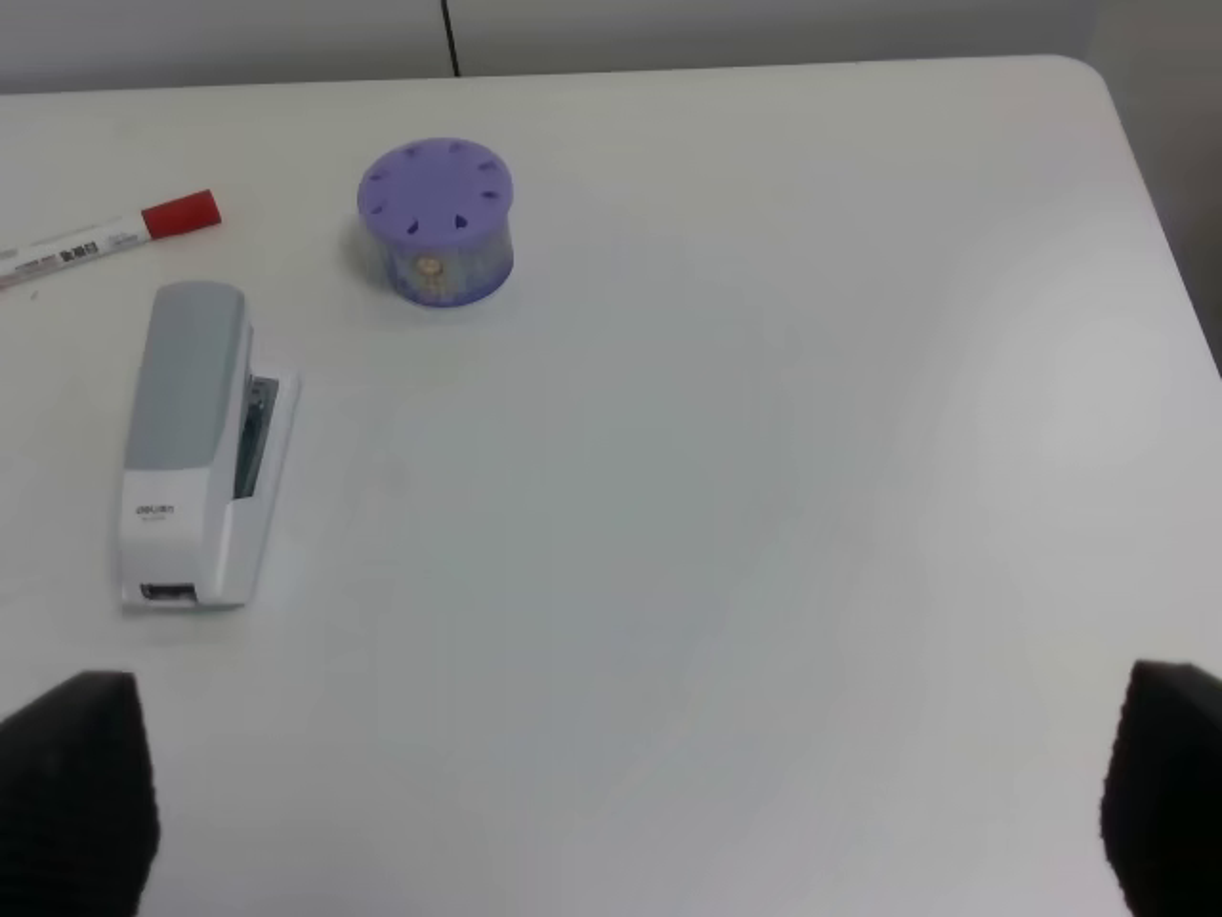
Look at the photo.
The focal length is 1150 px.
1. real length of the stapler near x=210, y=415?
approximately 13.5 centimetres
2. Give me the range from the camera to the stapler near x=210, y=415.
approximately 46.8 centimetres
